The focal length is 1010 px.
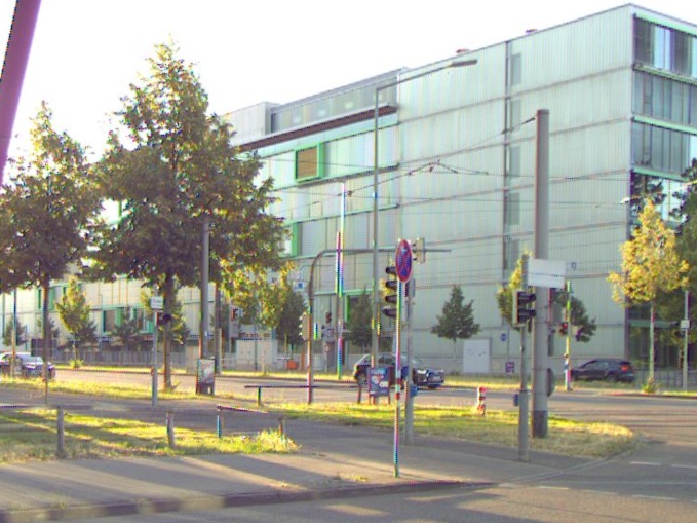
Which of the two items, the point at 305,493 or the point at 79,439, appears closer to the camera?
the point at 305,493

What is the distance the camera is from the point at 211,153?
3900 centimetres

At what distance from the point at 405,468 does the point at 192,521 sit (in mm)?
5660

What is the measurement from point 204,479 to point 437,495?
2.77 meters

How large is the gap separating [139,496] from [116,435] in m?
7.07

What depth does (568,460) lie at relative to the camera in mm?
17759

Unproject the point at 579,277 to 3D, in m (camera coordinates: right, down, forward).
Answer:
(16.67, 1.40, 82.69)

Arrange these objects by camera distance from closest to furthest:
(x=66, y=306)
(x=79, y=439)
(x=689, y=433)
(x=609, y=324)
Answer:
1. (x=79, y=439)
2. (x=689, y=433)
3. (x=66, y=306)
4. (x=609, y=324)

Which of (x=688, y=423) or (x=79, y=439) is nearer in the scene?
(x=79, y=439)

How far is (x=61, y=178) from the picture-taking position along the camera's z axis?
47254 mm

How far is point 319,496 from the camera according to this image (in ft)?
38.9

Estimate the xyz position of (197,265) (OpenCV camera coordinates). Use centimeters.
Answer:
(-548, 10, 3678)

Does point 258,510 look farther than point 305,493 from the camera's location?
No

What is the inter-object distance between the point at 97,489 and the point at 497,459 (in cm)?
837

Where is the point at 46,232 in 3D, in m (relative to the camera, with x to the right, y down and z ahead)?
(-14.33, -1.46, 47.00)

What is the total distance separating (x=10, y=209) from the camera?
4791cm

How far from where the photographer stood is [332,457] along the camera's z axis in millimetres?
15428

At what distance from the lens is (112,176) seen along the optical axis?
121 feet

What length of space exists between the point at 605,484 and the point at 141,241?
2707 centimetres

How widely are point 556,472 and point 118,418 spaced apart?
31.8 ft

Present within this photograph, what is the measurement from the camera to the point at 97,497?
10.4m

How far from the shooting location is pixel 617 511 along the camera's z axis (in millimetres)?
11521

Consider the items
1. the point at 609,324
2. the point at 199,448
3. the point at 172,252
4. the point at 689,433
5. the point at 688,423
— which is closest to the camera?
the point at 199,448
